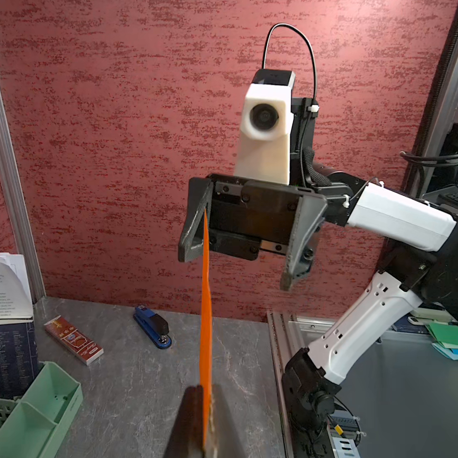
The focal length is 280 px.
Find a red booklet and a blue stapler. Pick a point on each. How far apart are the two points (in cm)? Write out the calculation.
Red booklet: at (58, 327), depth ~ 75.5 cm
Blue stapler: at (149, 320), depth ~ 75.2 cm
Difference in the image plane ~ 24.7 cm
Depth difference = 75.5 - 75.2 = 0.3 cm
Total distance = sqrt(difference in the image plane**2 + depth difference**2) = sqrt(24.7**2 + 0.3**2) = 24.7 cm
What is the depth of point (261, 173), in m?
0.26
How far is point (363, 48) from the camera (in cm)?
58.2
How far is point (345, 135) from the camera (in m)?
0.65
